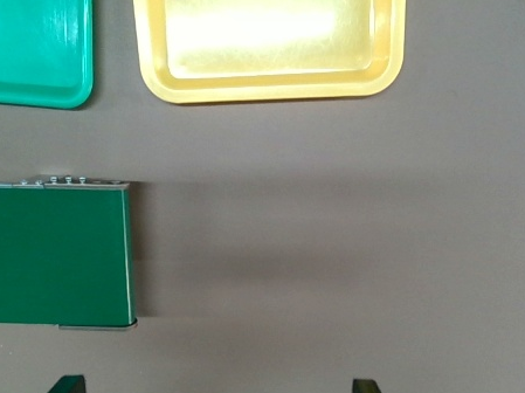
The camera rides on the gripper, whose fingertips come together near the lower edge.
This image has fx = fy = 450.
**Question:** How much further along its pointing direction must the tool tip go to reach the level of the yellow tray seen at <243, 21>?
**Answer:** That'd be 332 mm.

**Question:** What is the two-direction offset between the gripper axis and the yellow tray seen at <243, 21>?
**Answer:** Move 4 mm right and 234 mm up.

